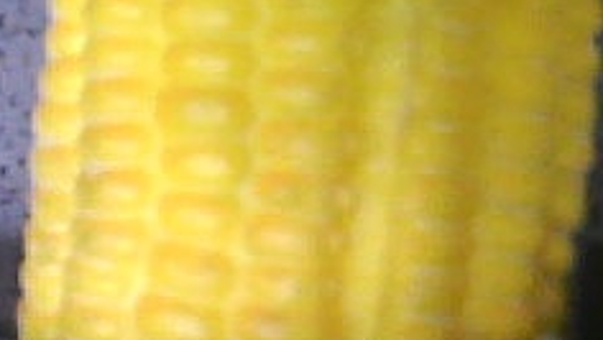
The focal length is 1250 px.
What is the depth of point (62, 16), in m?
0.112
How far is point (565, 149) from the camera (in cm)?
10.5
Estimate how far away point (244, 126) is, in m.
0.098
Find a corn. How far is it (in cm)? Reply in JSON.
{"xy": [312, 129], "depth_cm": 9.8}
